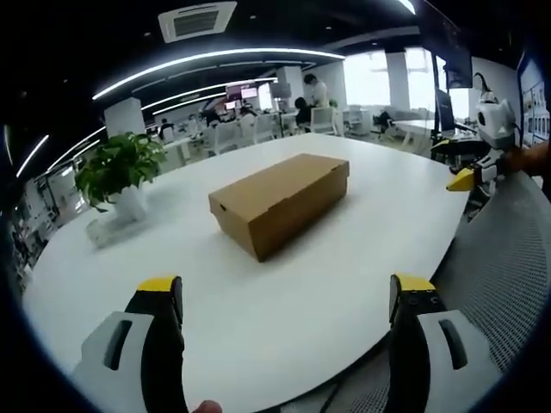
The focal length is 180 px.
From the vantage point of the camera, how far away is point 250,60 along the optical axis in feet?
14.57

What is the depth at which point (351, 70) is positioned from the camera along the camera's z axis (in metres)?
4.50

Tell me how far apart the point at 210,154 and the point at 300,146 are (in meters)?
2.13

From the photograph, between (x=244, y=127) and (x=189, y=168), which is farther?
(x=244, y=127)

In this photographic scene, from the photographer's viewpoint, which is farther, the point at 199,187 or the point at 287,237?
the point at 199,187

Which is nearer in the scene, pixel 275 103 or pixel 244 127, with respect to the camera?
pixel 244 127

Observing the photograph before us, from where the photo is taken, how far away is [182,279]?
0.905 ft

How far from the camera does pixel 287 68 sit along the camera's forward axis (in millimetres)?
5550

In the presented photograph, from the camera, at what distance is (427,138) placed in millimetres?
1636

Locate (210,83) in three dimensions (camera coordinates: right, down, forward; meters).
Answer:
(-2.605, -4.184, 5.232)

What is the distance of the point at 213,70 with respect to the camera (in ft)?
14.67

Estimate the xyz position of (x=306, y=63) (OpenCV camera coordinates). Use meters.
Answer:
(0.882, -5.034, 5.301)

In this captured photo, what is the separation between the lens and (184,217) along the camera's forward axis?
1.542ft

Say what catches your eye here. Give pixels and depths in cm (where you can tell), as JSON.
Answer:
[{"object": "potted green plant", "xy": [119, 176]}, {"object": "white table", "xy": [284, 301], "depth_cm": 23.0}, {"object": "brown cardboard shoe box", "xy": [280, 203], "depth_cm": 29.4}]

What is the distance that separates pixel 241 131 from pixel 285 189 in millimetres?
2777

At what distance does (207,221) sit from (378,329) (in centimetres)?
42.8

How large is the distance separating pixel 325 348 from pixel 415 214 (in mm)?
342

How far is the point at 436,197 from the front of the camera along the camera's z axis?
1.234 feet
